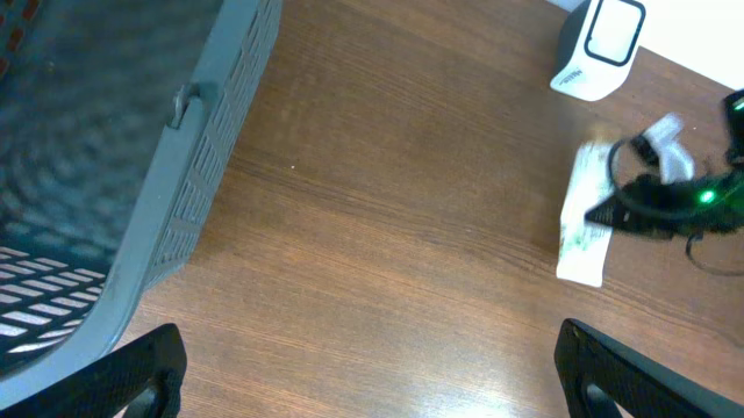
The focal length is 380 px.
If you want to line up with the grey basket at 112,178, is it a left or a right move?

left

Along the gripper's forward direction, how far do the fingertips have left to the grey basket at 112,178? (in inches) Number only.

12.9

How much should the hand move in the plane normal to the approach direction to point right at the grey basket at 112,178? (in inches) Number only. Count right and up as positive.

-11.7, -3.3

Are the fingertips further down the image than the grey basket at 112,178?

yes

